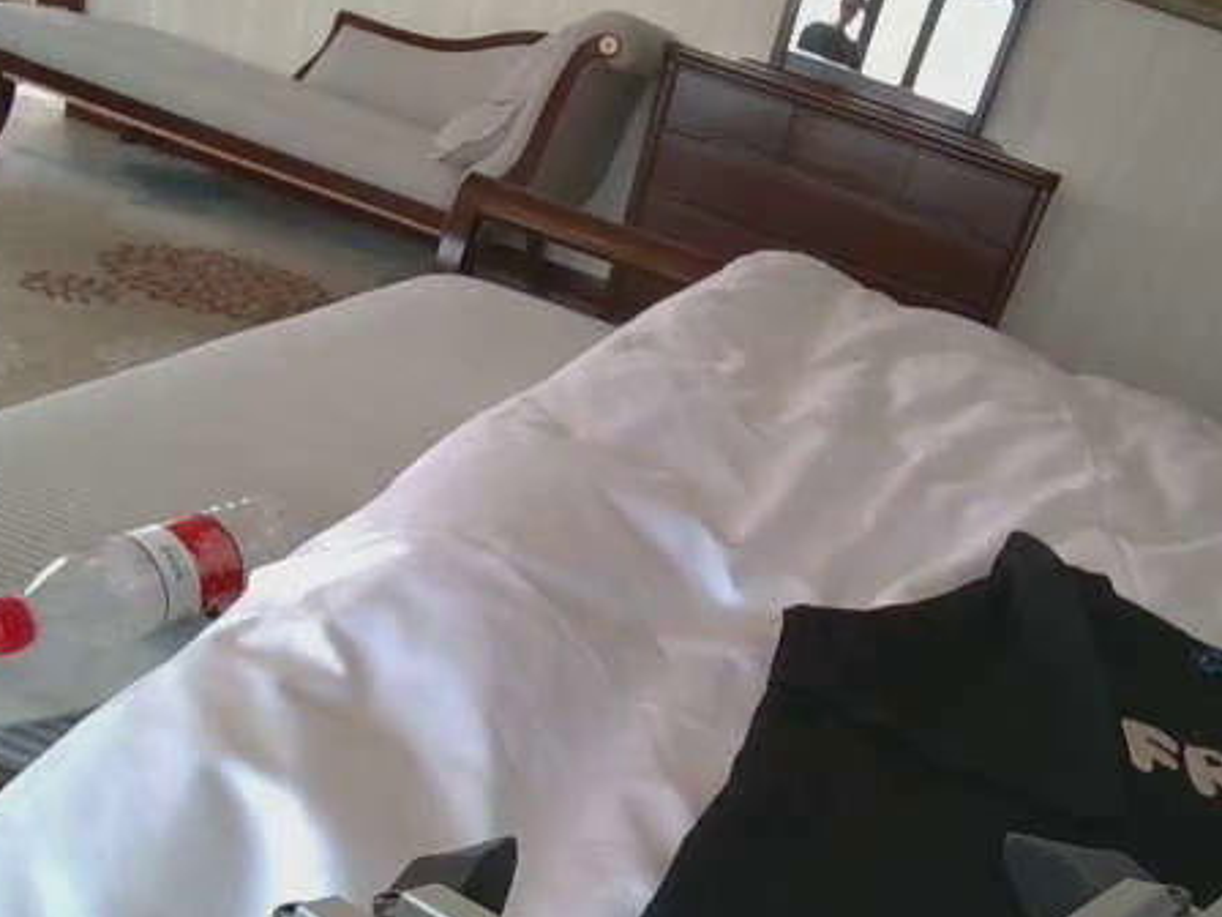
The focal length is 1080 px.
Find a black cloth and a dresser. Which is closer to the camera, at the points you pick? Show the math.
Black cloth: at (1024, 700), depth: about 56.5 cm
Dresser: at (765, 159), depth: about 308.2 cm
Comparison: 56.5 < 308.2
Closer to the camera: black cloth
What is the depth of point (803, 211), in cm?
311.7
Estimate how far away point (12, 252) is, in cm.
250.2
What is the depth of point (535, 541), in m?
0.506
